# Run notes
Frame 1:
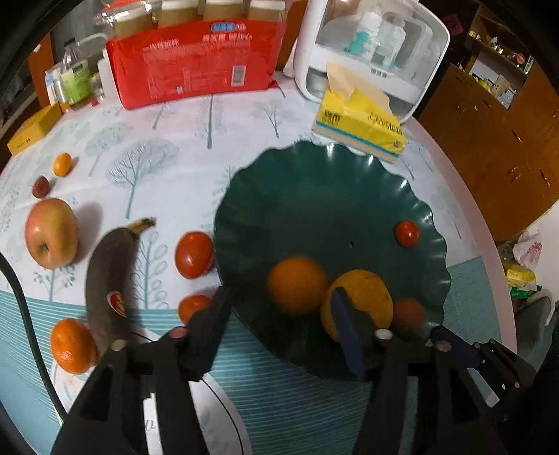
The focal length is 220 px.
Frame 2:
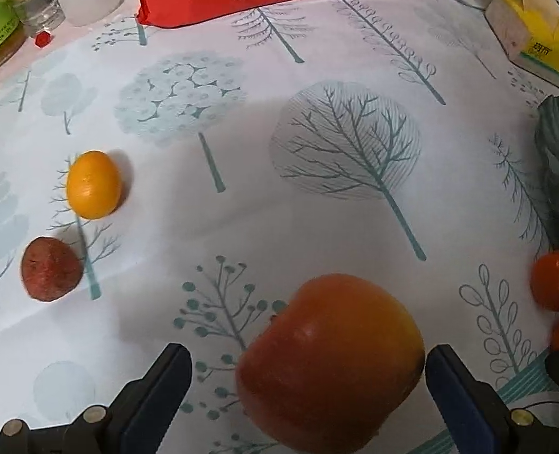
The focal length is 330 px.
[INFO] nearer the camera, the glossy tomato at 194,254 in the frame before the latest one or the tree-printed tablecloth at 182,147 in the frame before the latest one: The glossy tomato
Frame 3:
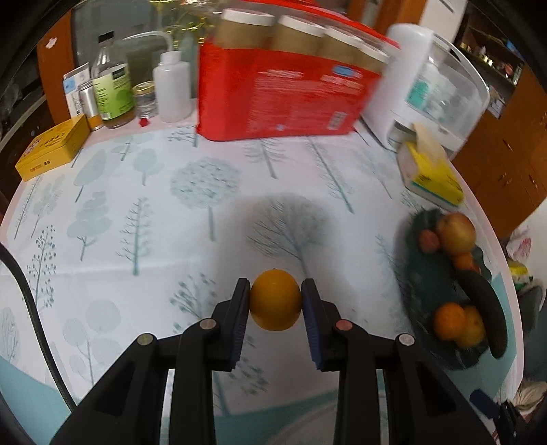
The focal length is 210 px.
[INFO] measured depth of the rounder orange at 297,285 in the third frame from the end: 5.4 inches
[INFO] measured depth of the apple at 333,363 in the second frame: 3.3 inches
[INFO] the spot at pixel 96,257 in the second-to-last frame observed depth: 6.0 inches
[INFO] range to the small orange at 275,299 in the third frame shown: 4.1 inches
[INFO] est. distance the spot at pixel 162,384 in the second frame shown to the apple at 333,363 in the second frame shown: 2.1 inches
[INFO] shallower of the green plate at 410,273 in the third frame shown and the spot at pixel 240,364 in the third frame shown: The spot at pixel 240,364 in the third frame shown
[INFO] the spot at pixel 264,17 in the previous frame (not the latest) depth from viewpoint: 9.2 inches
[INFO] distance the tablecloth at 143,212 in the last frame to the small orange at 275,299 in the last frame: 7.3 inches
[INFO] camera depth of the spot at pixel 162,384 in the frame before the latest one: 3.4 inches
